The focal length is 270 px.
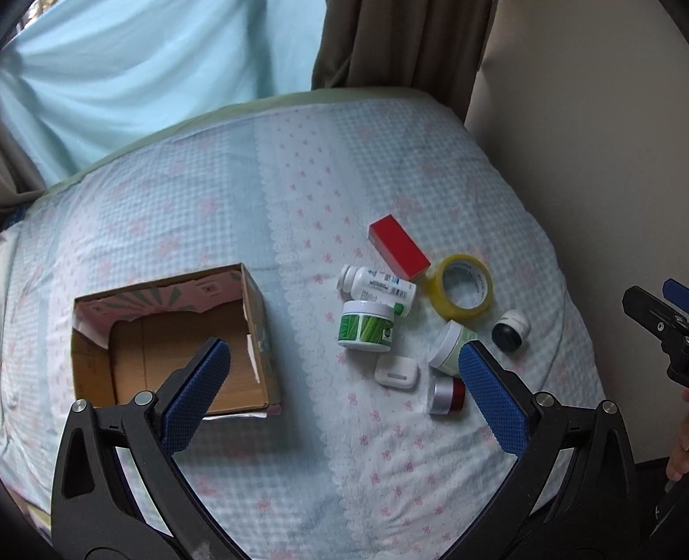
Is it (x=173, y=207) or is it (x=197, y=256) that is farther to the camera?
(x=173, y=207)

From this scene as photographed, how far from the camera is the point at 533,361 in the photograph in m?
0.34

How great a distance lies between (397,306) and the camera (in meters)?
0.35

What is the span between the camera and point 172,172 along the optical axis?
1.524 feet

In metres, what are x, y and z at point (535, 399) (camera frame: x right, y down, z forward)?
(0.062, 0.040, 0.067)

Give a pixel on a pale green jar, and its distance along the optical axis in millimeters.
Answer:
[449,347], 309 millimeters

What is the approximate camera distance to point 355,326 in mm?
317

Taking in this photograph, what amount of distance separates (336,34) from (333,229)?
20.86 inches

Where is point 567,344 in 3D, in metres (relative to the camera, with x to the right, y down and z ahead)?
(0.399, 0.124, 0.354)

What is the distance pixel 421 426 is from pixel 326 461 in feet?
0.44

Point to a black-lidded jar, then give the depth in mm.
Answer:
(511, 332), 326 mm

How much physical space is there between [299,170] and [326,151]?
74mm

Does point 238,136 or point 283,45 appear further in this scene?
point 283,45

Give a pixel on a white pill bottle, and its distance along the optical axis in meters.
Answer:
(377,290), 0.352 meters

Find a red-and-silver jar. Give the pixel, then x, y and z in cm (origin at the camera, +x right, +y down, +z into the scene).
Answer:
(447,393), at (12.6, 14.2, 29.7)

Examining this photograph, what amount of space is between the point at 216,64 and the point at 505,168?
94.5cm

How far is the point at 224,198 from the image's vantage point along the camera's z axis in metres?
0.45

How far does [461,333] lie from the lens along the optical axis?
1.041ft

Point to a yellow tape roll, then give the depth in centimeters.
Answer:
(463, 288), 39.8 centimeters

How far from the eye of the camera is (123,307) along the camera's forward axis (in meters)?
0.30

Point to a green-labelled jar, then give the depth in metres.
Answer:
[366,332], 0.311 metres

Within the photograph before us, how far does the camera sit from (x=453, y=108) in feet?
2.23
